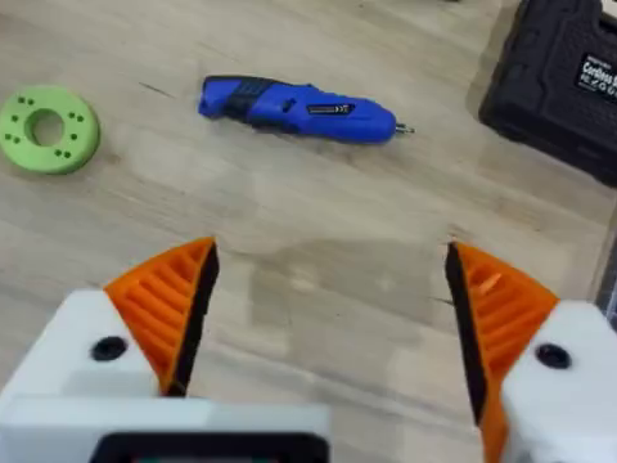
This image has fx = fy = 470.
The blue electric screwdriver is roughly 51 millimeters across.
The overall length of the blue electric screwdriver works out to 222 millimeters.
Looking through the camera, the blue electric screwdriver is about 473 millimeters away.
